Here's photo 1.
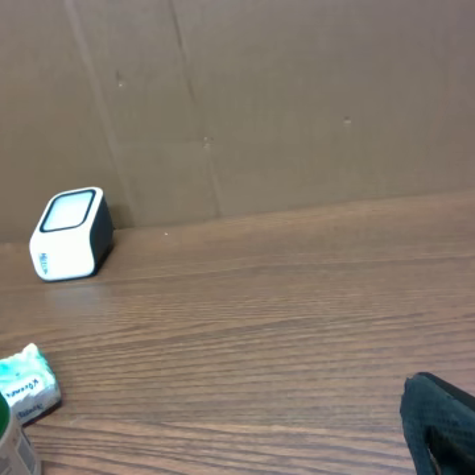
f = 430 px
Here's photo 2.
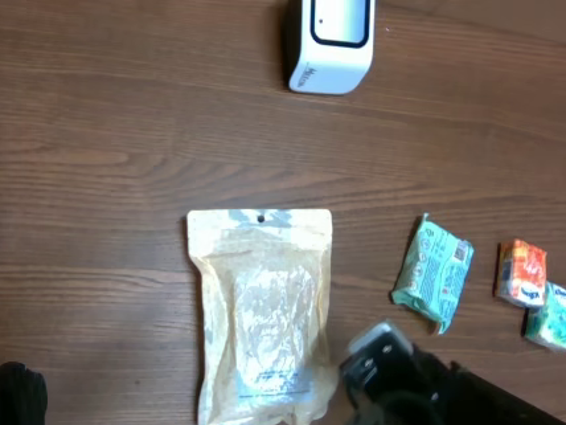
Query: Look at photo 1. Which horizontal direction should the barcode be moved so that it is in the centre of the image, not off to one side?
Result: right
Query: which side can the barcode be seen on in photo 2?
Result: right
